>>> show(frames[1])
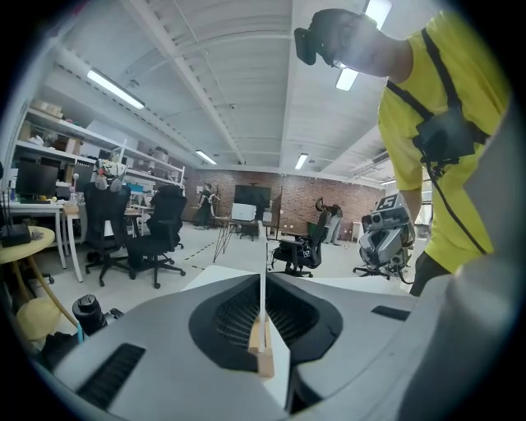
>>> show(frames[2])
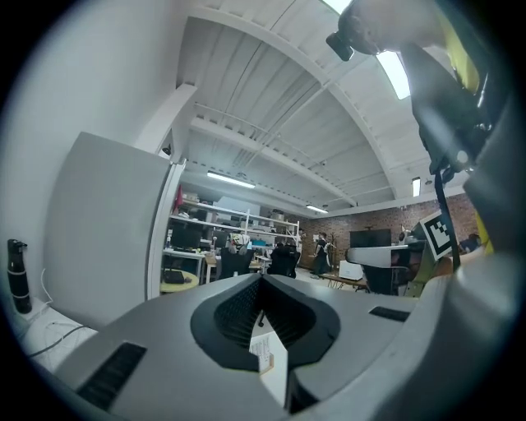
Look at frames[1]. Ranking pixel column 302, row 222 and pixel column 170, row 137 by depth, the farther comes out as pixel column 302, row 222.
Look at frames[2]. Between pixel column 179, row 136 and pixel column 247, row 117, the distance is 1.0 meters.
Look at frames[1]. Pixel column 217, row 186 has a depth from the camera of 5.0 meters.
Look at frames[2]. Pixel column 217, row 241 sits 2.5 meters from the camera.
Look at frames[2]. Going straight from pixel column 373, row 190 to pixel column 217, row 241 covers 4.3 meters.
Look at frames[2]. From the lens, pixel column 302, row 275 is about 4.2 meters away.
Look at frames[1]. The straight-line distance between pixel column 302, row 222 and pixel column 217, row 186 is 3.8 meters.
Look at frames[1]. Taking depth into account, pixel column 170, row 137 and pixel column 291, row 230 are 5.1 meters apart.
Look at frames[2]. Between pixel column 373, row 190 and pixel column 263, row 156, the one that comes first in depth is pixel column 263, row 156.
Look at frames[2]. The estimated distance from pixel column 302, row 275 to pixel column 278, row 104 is 4.9 meters.
